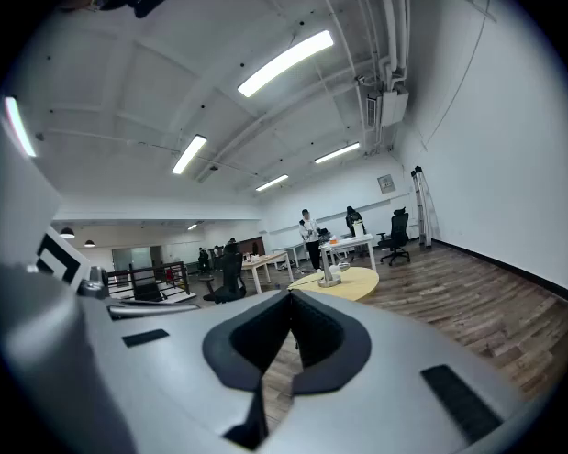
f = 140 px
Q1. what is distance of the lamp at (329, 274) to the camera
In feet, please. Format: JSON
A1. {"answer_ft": 2.7}

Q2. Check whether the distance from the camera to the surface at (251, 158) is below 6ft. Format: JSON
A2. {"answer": false}

